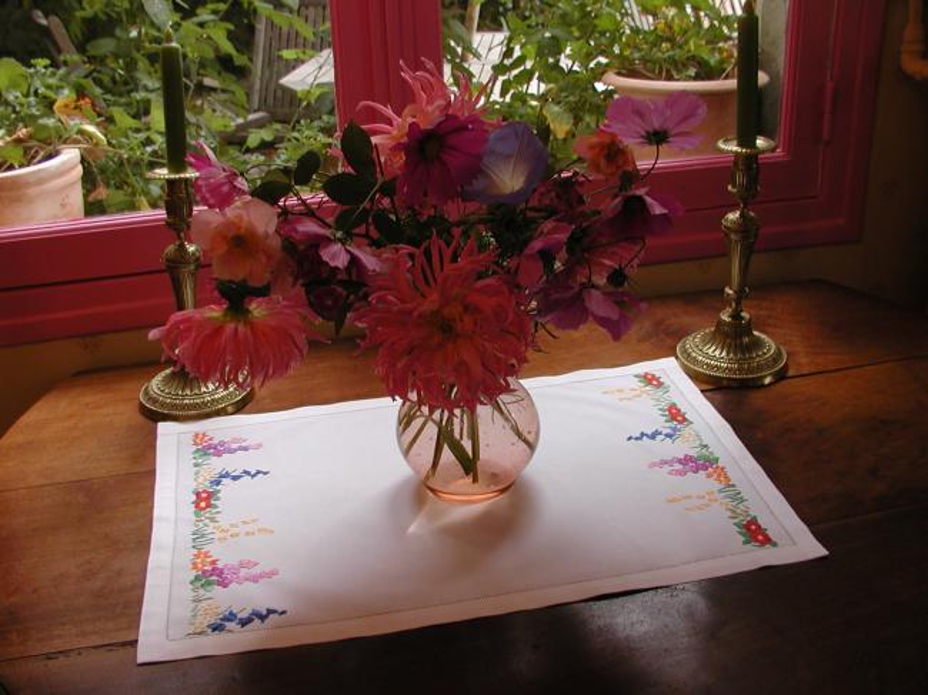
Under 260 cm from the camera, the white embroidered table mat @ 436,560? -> Yes.
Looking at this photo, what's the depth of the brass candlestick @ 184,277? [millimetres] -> About 1548 mm.
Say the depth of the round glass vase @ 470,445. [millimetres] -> About 1363 mm.
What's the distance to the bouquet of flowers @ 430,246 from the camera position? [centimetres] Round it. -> About 119 cm.
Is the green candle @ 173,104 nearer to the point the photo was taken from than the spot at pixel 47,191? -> Yes.
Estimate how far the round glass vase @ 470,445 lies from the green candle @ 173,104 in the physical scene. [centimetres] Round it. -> About 44 cm.
